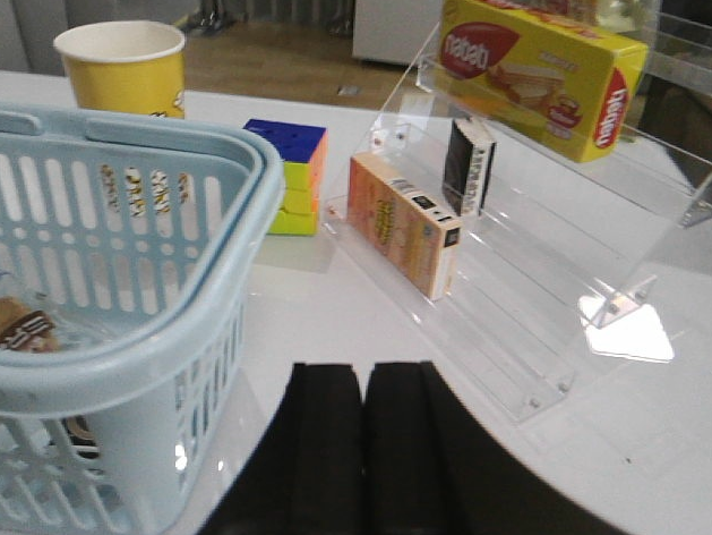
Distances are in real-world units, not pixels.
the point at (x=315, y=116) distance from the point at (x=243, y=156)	51.0 cm
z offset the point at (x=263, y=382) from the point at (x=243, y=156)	8.0 cm
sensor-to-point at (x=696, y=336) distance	51.6 cm
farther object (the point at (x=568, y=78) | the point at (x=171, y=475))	the point at (x=568, y=78)
